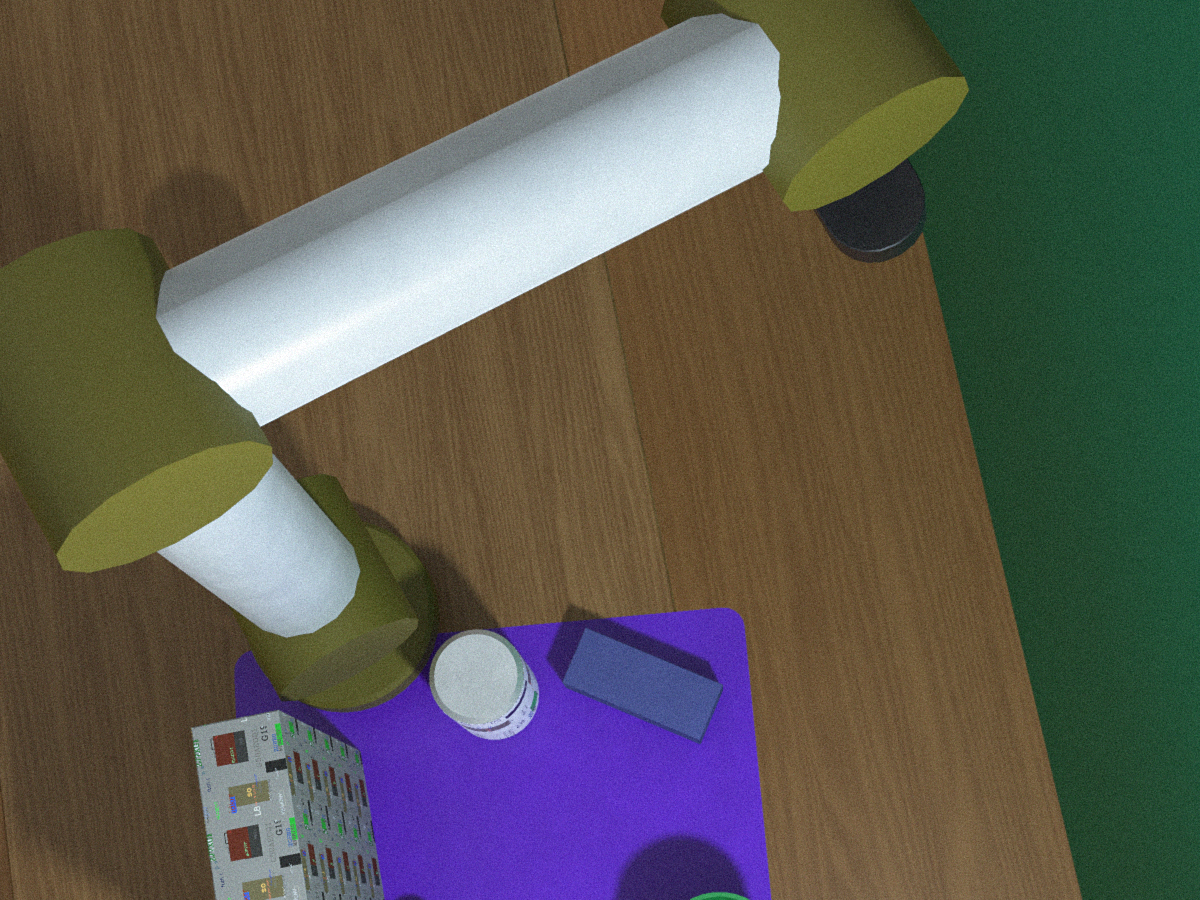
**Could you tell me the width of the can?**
0.06 m

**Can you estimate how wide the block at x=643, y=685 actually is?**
0.05 m

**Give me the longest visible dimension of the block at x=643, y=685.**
0.11 m

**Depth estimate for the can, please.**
1.43 m

